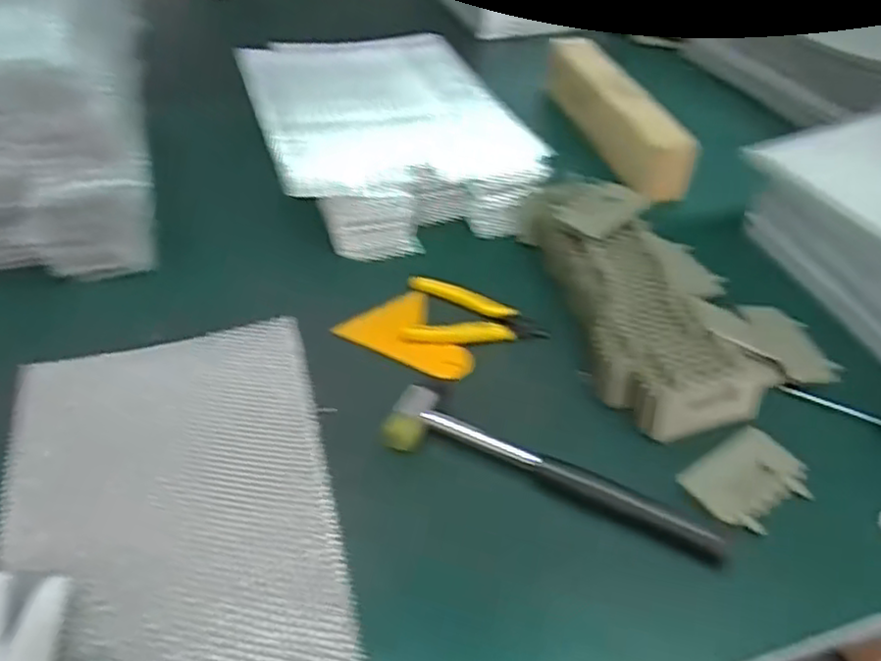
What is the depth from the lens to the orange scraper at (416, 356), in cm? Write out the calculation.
Edge pixels: (346, 320), (470, 373)
True size across the view ≈ 11.0 cm
Size in the image = √((470 - 346)² + (373 - 320)²) = 135 px
Focal length ≈ 710 px
Distance from the camera = focal length × true size / size in the image = 710 × 11.0 / 135 = 57.9 cm
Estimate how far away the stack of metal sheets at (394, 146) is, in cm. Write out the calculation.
Edge pixels: (265, 146), (550, 148)
True size across the view ≈ 31.2 cm
Size in the image = √((550 - 265)² + (148 - 146)²) = 285 px
Distance from the camera = focal length × true size / size in the image = 710 × 31.2 / 285 = 77.7 cm
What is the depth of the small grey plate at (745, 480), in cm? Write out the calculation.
Edge pixels: (708, 512), (789, 451)
True size across the view ≈ 7.0 cm
Size in the image = √((789 - 708)² + (512 - 451)²) = 101 px
Distance from the camera = focal length × true size / size in the image = 710 × 7.0 / 101 = 49.2 cm
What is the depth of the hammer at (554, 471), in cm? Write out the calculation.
Edge pixels: (385, 422), (726, 542)
True size across the view ≈ 24.9 cm
Size in the image = √((726 - 385)² + (542 - 422)²) = 361 px
Distance from the camera = focal length × true size / size in the image = 710 × 24.9 / 361 = 49.0 cm
